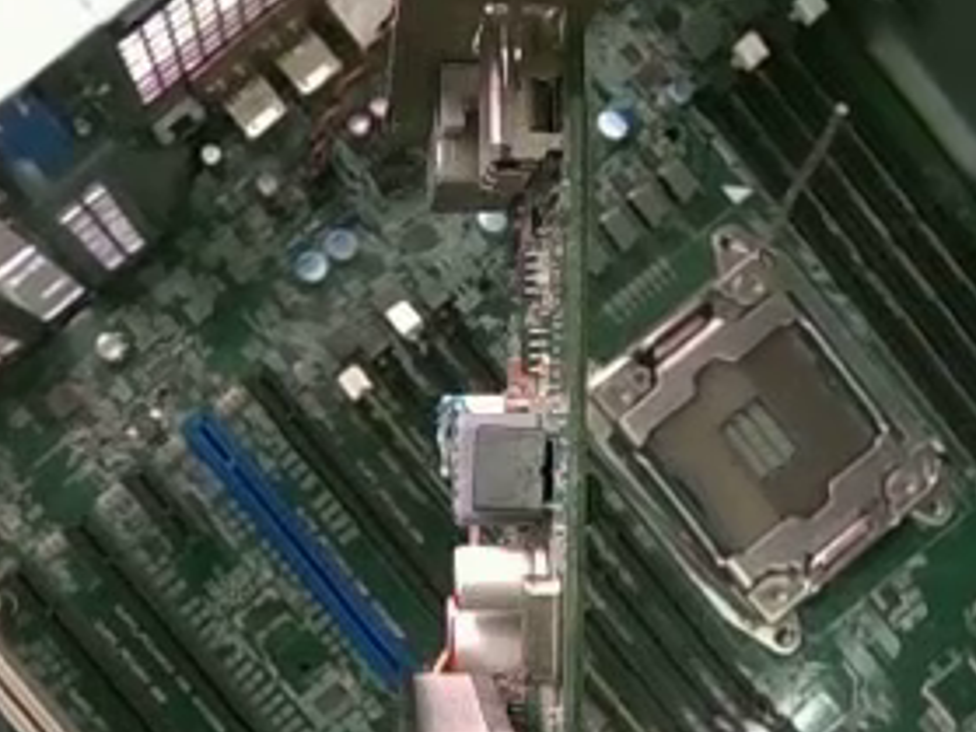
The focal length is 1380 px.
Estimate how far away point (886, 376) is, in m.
0.380
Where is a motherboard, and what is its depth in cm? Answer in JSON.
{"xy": [141, 593], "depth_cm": 36.0}
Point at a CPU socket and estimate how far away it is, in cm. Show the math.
Pixel: (771, 450)
Endpoints: (662, 326), (866, 548)
Size in the image = sqrt((866 - 662)**2 + (548 - 326)**2) = 301 px
True size ~ 8.3 cm
Depth = focal length * true size / size in the image = 1380 * 8.3 / 301 = 38.1 cm
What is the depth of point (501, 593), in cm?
14.4
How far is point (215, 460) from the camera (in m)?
0.358
